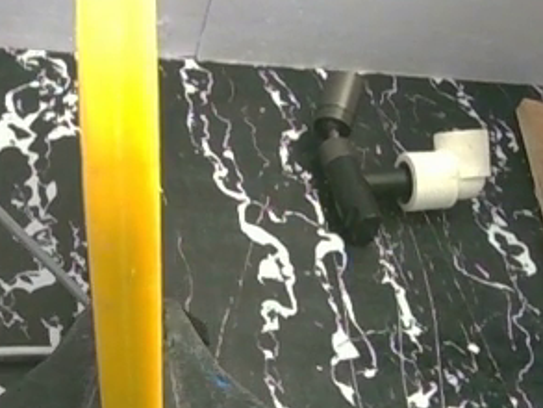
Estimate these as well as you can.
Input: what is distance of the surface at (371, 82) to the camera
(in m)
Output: The surface at (371, 82) sits about 0.644 m away.
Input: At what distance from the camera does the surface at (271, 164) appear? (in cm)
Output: Estimated at 54.4 cm.
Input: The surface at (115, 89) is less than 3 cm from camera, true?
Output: No
